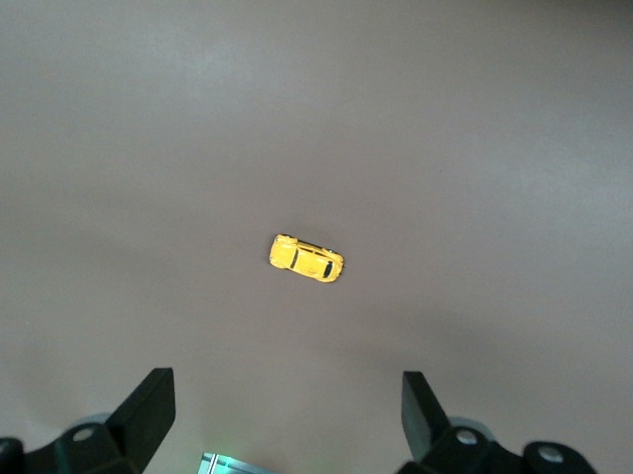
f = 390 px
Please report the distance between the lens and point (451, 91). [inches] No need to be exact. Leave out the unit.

21

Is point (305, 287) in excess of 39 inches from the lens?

no

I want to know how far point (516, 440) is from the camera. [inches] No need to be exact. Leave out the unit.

24

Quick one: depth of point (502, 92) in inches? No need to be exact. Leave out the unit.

21

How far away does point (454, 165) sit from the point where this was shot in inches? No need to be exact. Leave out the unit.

22

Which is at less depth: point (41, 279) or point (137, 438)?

point (137, 438)

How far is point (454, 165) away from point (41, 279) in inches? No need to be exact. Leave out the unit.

26

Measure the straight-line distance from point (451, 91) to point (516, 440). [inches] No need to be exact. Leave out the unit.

22

